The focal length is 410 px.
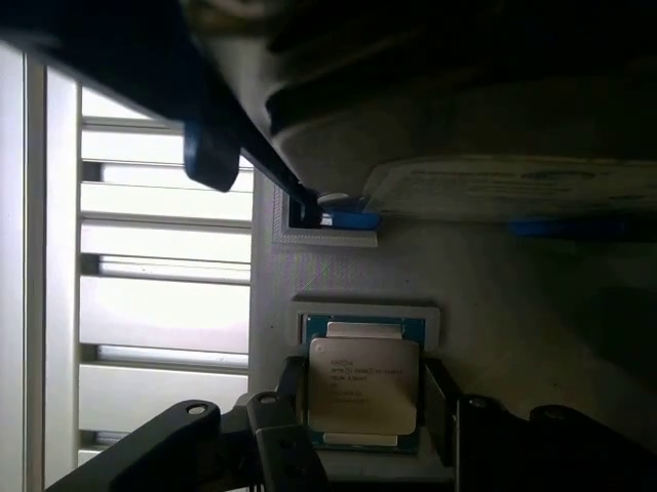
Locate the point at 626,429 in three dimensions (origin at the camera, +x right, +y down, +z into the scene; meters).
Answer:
(0.122, 0.073, 0.163)

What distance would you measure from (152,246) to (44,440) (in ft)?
0.34

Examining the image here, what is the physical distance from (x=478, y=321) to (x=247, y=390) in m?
0.10

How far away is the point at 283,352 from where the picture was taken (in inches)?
6.52

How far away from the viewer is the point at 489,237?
160 mm

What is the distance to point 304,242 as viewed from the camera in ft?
0.42

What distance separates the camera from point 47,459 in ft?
0.59

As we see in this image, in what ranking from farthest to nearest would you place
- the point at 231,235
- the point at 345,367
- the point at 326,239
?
the point at 231,235
the point at 345,367
the point at 326,239

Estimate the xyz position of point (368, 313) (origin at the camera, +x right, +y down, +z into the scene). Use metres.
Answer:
(0.015, 0.024, 0.155)

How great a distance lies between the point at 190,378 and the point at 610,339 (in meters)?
0.18

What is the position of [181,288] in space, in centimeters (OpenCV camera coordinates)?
(-6.3, 1.6, 17.4)

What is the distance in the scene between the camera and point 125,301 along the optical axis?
17.5 centimetres

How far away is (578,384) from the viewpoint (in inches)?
6.41

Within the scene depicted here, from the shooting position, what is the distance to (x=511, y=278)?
161 millimetres

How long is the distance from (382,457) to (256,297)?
0.08 m

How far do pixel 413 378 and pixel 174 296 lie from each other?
105 millimetres

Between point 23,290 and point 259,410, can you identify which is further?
point 23,290

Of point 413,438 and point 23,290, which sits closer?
point 413,438

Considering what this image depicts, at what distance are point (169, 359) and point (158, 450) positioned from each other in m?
0.10

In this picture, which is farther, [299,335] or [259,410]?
[299,335]

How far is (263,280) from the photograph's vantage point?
0.17 meters

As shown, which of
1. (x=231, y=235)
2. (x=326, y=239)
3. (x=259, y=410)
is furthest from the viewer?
(x=231, y=235)

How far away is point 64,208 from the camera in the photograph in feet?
0.57
